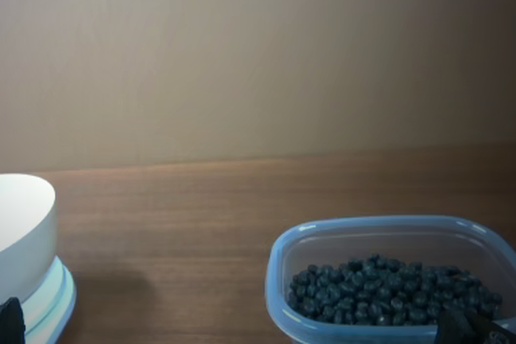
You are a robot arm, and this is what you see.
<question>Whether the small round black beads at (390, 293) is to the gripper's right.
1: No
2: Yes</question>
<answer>2</answer>
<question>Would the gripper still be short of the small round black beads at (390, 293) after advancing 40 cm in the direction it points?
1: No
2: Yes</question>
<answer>1</answer>
